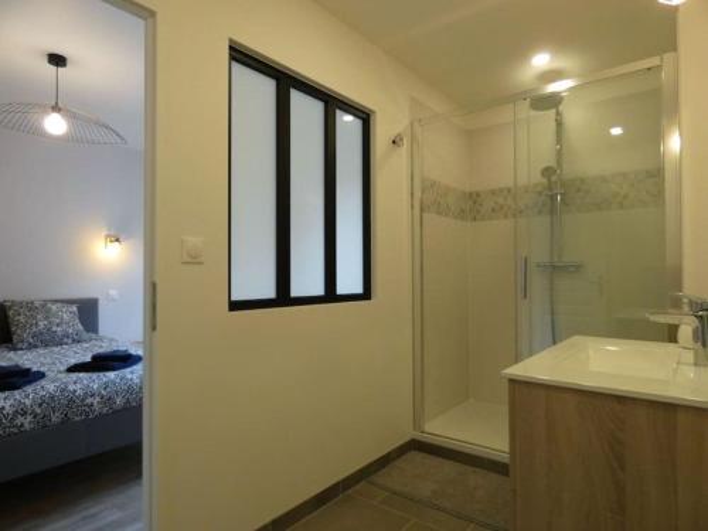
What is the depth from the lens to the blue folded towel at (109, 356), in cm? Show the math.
Edge pixels: (91, 355), (132, 355)
True size parallel to the image plane ≈ 27.9 cm
Size in pixels = 132 - 91 = 41 px
Focal length ≈ 420 px
Distance = focal length · true size / size in pixels = 420 · 27.9 / 41 = 285.8 cm
